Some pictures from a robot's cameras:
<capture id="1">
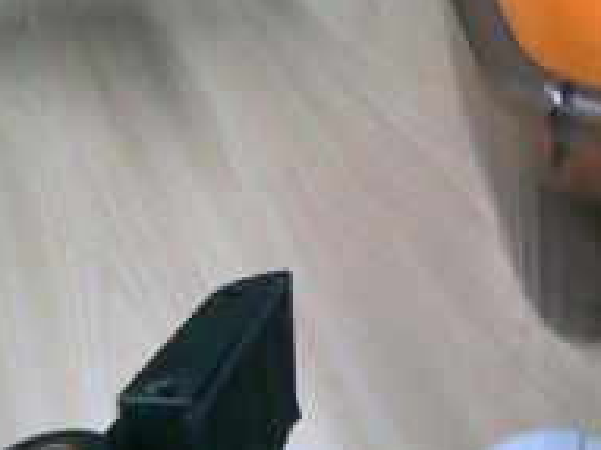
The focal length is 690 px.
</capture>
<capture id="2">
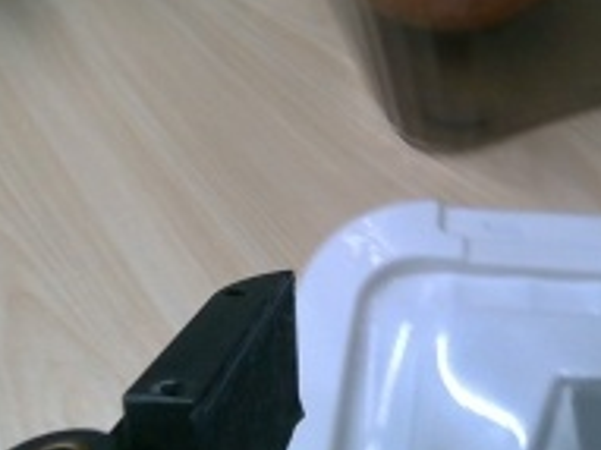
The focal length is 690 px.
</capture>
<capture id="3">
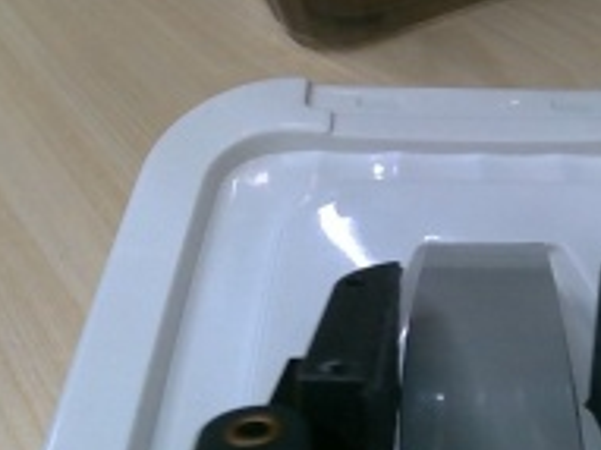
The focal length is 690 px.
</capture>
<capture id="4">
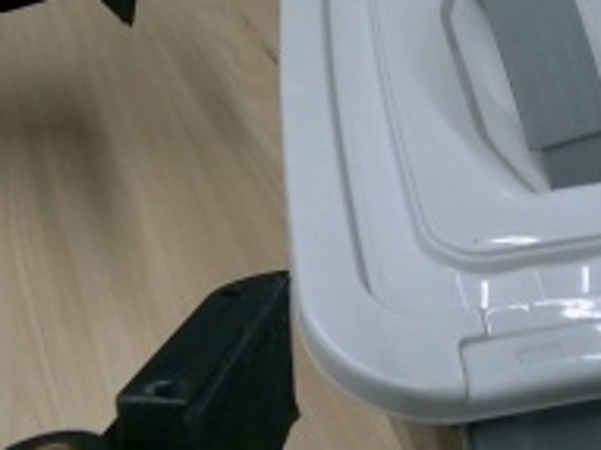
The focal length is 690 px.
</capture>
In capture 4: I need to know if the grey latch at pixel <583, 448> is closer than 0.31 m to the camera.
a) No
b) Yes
b) Yes

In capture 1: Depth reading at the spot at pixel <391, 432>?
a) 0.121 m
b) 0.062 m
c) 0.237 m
c) 0.237 m

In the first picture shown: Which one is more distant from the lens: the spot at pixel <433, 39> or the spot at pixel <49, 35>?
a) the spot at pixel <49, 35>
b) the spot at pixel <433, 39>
a) the spot at pixel <49, 35>

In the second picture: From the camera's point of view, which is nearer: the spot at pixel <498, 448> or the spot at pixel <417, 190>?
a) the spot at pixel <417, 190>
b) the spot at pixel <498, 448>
b) the spot at pixel <498, 448>

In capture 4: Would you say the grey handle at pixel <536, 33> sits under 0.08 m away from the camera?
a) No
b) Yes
a) No

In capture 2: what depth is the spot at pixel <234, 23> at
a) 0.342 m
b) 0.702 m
a) 0.342 m

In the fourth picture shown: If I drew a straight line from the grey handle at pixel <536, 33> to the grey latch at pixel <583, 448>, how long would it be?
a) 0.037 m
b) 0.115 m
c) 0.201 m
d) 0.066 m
b) 0.115 m

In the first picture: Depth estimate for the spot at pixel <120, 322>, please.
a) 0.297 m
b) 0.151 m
a) 0.297 m

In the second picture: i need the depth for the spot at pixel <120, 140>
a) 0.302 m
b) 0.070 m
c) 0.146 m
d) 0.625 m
a) 0.302 m

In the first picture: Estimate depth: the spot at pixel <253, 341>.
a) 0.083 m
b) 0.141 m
a) 0.083 m

